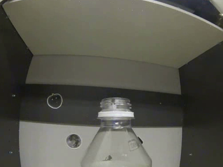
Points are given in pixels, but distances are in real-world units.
| direct distance the spot at (96,35)–the spot at (150,37) | 12.4 centimetres |
| depth at the spot at (73,156) | 30.4 centimetres |
| camera depth of the spot at (150,37) | 30.9 centimetres |
